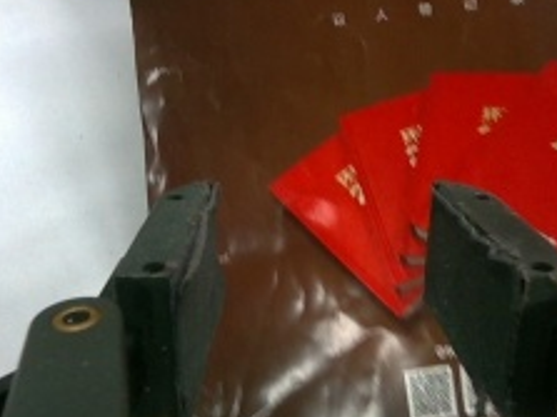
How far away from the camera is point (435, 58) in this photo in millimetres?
164

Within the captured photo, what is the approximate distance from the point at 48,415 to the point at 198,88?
0.13 meters

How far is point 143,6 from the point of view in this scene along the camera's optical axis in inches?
6.62

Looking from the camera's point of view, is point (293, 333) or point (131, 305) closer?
point (131, 305)

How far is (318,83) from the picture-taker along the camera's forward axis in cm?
16.7

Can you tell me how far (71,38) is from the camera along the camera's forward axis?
0.24 metres

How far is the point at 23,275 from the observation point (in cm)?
17.7

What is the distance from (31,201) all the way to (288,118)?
0.319 ft

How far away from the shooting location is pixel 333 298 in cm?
16.6

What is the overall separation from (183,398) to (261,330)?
89 mm

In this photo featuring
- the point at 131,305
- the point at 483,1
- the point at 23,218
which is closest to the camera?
the point at 131,305

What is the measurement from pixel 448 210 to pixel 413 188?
0.248 ft

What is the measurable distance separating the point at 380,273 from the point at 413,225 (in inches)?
0.68

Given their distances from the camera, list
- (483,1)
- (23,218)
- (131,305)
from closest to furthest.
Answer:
1. (131,305)
2. (483,1)
3. (23,218)

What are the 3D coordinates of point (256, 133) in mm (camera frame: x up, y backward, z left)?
(23, -168, 7)

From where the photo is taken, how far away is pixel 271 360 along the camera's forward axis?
16.4 centimetres

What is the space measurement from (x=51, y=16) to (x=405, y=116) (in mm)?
176

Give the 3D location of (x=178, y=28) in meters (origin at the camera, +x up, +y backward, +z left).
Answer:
(0.057, -0.168, 0.031)

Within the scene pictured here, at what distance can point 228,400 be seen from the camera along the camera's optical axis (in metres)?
0.16

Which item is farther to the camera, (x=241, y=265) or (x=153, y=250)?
(x=241, y=265)

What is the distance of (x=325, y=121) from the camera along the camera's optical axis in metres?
0.17

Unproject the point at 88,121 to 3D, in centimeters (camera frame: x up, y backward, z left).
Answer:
(3.6, -21.9, 7.7)
